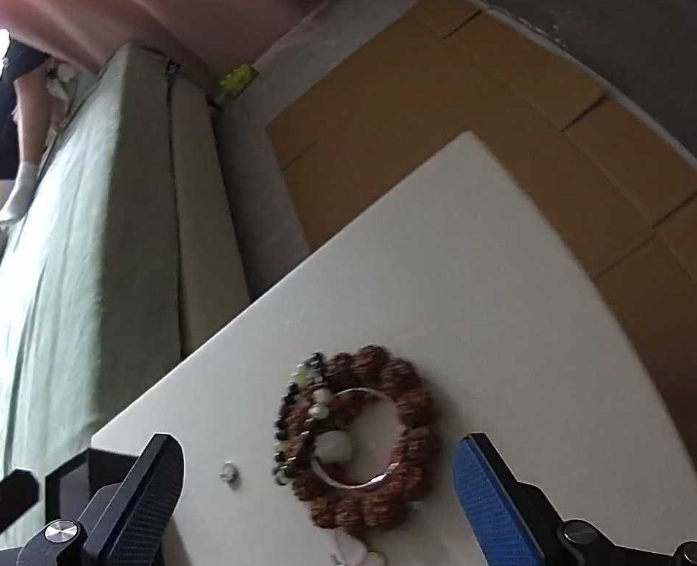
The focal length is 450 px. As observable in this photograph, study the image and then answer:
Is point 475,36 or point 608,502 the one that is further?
point 475,36

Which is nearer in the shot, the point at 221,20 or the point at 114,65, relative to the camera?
the point at 114,65

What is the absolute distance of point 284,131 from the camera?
120.9 cm

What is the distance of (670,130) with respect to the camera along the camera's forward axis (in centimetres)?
56.1

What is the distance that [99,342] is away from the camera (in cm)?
49.2

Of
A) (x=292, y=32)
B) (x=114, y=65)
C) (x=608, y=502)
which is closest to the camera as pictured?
(x=608, y=502)

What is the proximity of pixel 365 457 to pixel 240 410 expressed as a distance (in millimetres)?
103

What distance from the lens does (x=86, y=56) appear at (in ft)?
4.01

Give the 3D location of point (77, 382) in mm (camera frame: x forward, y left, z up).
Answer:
(464, 325, -115)

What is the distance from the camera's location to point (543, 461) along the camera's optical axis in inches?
6.37

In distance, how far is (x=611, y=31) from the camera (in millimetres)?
532

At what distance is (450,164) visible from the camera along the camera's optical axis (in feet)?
0.81

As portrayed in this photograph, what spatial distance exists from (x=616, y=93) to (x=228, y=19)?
47.14 inches

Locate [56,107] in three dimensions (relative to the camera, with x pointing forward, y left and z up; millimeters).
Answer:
(1298, 1033, 668)

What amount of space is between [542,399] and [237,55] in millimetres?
1588

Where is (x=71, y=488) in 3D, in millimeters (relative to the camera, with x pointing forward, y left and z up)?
(308, 240, -176)

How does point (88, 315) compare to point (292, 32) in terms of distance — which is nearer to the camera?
point (88, 315)

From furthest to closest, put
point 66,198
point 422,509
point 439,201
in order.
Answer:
1. point 66,198
2. point 439,201
3. point 422,509

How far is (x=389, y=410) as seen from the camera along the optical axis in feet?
0.70

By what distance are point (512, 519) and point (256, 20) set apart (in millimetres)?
1594

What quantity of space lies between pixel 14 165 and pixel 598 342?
6.477ft

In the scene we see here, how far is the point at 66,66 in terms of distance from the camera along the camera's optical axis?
123.8 cm

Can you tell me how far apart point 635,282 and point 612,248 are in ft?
0.21
